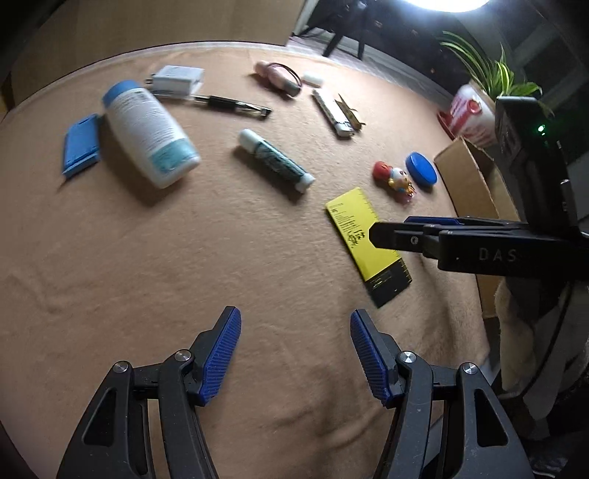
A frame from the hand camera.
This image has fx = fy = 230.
- distance from camera to point [460, 299]? Use a full sentence.
- The estimated depth of point [460, 299] from the camera is 9 in.
- distance from camera to point [421, 411]? Use a full sentence.
- The estimated depth of point [421, 411] from the camera is 2 in.
- distance from camera to point [305, 71]? Use a full sentence.
- The estimated depth of point [305, 71] from the camera is 11 in.
